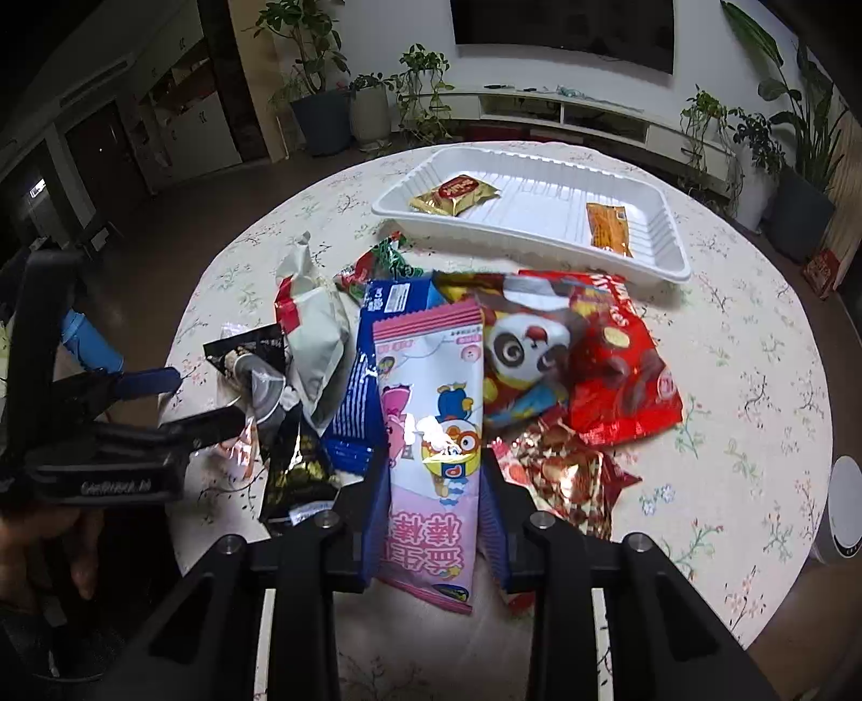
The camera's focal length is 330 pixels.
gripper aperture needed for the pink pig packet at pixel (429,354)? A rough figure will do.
About 31 mm.
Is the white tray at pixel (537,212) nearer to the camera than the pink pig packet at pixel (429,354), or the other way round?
The pink pig packet.
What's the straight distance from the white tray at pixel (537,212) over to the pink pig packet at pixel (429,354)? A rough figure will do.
About 249 mm.
